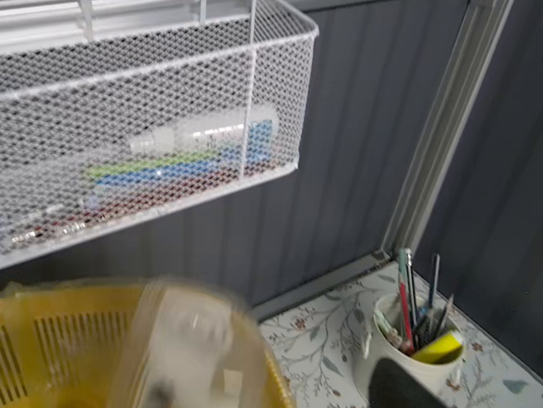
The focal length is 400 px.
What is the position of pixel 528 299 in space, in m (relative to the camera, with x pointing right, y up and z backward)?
(0.346, -0.119, -0.703)

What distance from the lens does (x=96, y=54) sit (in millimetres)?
284

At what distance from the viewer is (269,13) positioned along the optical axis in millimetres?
334

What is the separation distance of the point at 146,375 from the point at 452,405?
0.493 metres

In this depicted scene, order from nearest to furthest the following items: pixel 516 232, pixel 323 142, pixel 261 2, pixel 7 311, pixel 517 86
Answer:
pixel 7 311 → pixel 261 2 → pixel 323 142 → pixel 517 86 → pixel 516 232

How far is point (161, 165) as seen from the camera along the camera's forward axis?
0.302m

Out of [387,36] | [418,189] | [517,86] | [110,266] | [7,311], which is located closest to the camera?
[7,311]

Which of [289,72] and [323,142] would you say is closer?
[289,72]

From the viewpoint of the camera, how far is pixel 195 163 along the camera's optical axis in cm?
30.8

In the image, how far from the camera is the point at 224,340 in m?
0.270

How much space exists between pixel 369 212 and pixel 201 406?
1.752 feet

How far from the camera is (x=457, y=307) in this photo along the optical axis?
0.805 m

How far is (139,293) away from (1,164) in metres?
0.130

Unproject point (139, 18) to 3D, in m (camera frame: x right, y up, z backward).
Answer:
(-0.104, 0.137, -0.294)

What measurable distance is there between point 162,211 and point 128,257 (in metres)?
0.223

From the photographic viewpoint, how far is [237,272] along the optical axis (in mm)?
613

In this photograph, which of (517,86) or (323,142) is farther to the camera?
(517,86)

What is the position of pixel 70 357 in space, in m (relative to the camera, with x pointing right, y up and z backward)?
(-0.153, -0.111, -0.293)

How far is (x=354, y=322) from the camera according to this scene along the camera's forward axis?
2.252 feet

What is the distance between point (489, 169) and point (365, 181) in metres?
0.166

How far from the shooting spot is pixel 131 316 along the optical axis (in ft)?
0.953

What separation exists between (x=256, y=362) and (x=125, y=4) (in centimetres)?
25.2

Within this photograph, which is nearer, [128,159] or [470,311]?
[128,159]
